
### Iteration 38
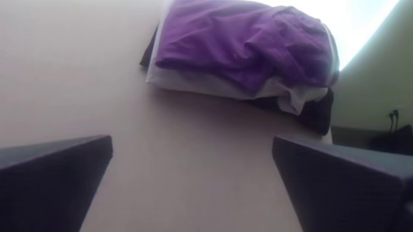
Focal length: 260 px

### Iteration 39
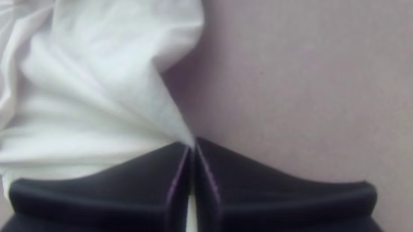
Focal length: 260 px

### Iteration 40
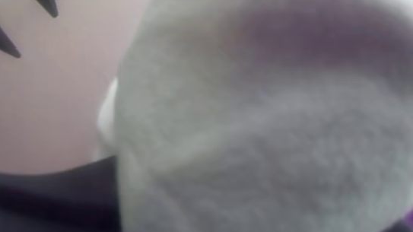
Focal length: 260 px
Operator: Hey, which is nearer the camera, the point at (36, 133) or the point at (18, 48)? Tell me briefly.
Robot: Should be the point at (36, 133).
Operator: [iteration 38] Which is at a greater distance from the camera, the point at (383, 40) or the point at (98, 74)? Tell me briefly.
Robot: The point at (383, 40) is the farther one.
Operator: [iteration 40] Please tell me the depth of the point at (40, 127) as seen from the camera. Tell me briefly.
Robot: 35.4cm, roughly.
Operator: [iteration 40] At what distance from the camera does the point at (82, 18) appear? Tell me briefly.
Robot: Close to 43.6cm.
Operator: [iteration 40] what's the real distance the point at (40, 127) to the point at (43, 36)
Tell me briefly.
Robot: Close to 20.1cm.
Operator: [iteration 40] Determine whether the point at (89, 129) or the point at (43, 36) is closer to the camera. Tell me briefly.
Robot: The point at (89, 129) is nearer.
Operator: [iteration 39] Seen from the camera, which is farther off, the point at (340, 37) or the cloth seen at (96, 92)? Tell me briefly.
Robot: The farther one is the cloth seen at (96, 92).
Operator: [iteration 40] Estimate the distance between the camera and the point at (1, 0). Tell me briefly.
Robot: I'd say 50.6cm.
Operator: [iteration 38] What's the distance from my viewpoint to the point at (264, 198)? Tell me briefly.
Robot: It's roughly 37.2cm from the lens.
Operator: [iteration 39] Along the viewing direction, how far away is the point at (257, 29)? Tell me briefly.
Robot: Looks like 10.5cm.
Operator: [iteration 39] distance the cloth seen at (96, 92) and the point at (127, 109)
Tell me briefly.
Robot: ~2.2cm
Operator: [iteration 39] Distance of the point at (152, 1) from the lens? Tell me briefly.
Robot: I'd estimate 11.0cm.
